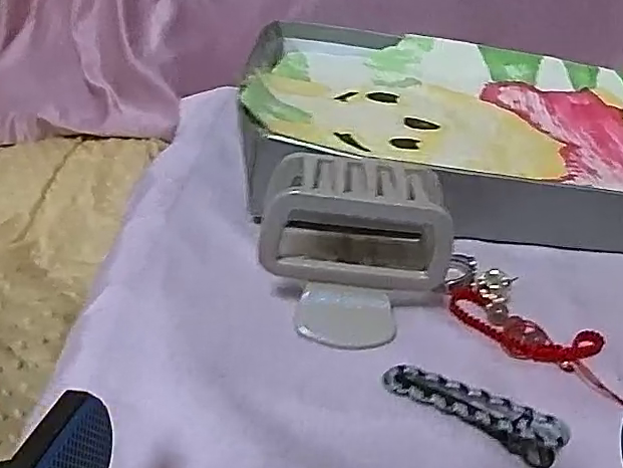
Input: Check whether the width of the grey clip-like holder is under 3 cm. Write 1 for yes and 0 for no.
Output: 0
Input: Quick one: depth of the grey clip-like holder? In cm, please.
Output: 20.2
